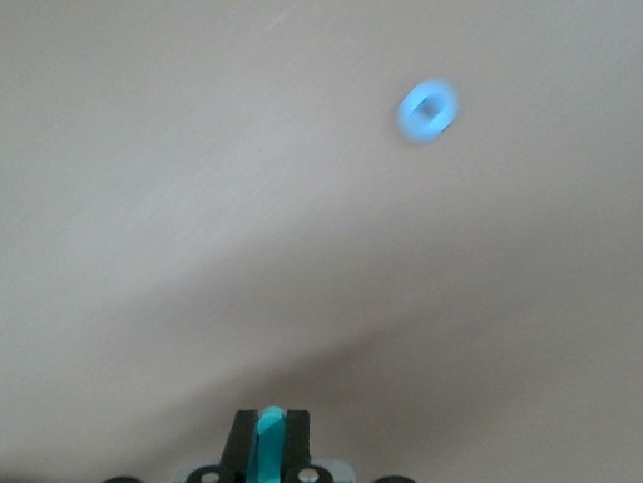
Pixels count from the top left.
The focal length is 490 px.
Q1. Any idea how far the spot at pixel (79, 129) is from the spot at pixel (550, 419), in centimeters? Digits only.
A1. 28.4

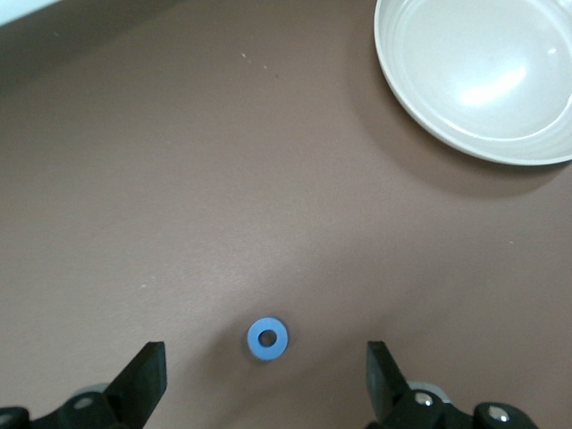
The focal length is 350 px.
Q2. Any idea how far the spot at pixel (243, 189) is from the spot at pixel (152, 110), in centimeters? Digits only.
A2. 9.1

